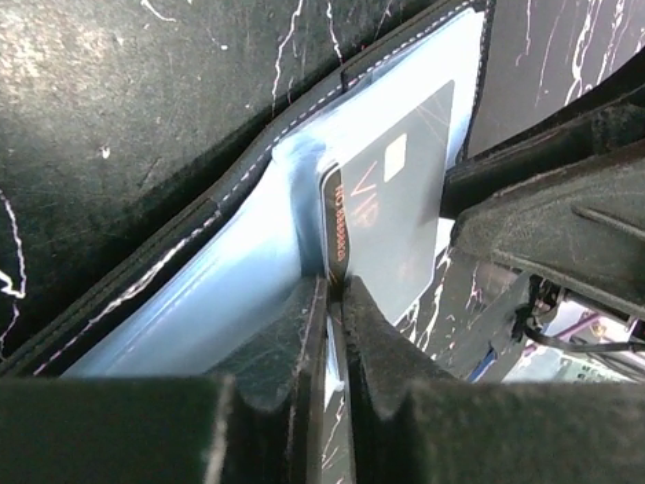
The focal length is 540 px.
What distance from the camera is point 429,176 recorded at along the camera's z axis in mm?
158

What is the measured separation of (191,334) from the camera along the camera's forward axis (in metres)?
0.11

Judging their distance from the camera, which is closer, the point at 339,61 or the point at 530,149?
the point at 339,61

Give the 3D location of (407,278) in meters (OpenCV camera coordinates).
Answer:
(0.028, 0.012, 0.178)

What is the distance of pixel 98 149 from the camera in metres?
0.09

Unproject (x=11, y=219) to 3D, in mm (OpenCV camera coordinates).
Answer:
(-46, -3, 81)

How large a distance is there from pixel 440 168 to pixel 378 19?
5.2 centimetres

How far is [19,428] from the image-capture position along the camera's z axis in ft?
0.11

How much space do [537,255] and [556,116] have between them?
49 millimetres

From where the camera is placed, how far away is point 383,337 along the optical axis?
0.10 metres

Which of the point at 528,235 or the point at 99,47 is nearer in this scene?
the point at 99,47

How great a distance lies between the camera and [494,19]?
0.17m

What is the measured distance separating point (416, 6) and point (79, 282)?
0.341ft

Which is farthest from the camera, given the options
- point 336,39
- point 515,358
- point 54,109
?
point 515,358

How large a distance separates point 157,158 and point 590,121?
5.37 inches

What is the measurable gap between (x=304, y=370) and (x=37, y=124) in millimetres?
53

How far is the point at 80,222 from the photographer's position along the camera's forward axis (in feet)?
0.29

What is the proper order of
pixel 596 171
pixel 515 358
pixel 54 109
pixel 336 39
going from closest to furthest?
pixel 54 109 < pixel 336 39 < pixel 596 171 < pixel 515 358

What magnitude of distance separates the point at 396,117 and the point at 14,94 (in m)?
0.08

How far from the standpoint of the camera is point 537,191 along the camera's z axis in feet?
0.49

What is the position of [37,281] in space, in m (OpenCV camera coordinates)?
(-0.046, 0.006, 0.089)

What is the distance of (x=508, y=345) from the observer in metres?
0.41
